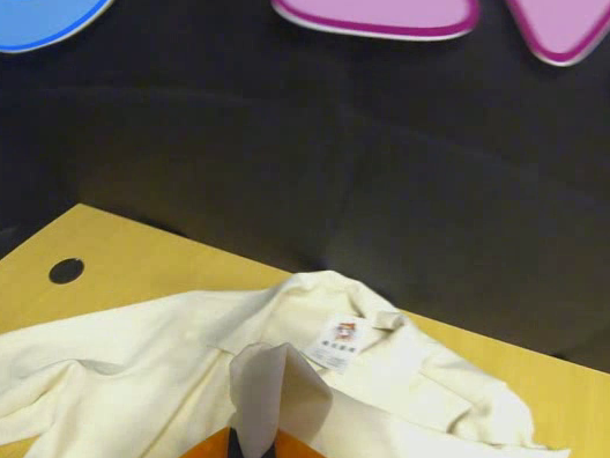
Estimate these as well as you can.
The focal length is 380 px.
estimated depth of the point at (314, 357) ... 338mm
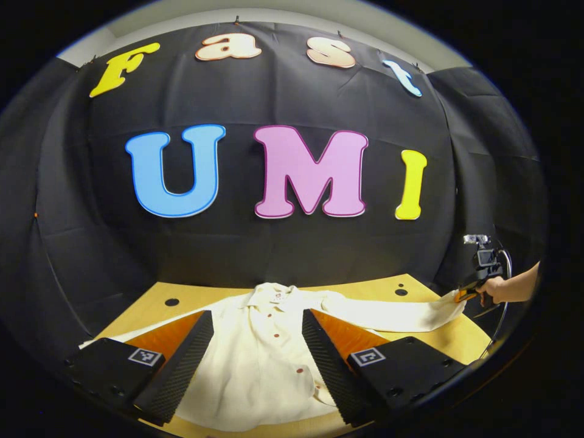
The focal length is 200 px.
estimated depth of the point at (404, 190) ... 641mm
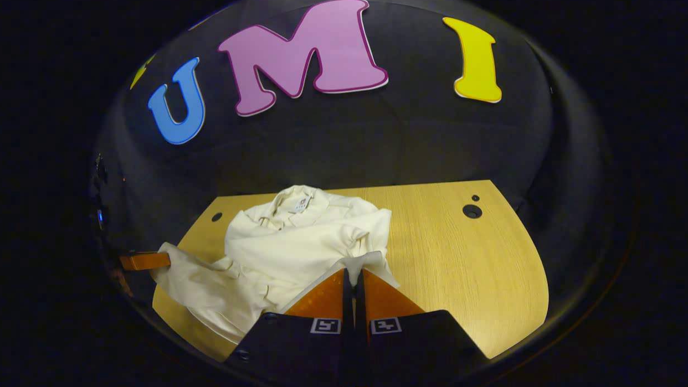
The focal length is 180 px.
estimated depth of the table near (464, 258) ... 275mm
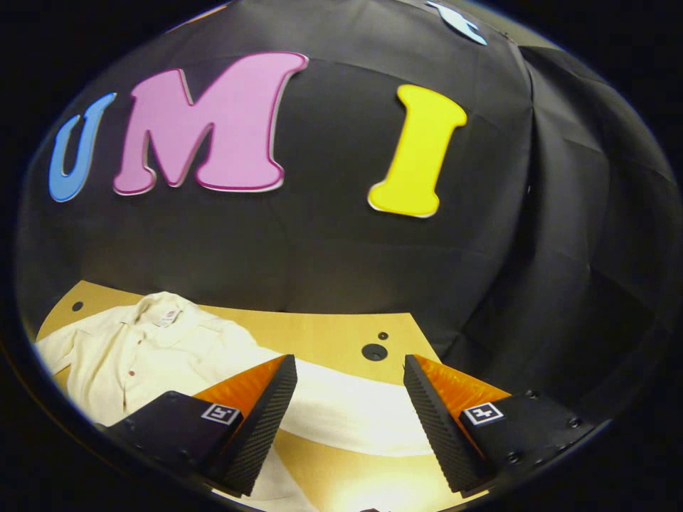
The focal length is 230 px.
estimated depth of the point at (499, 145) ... 401mm
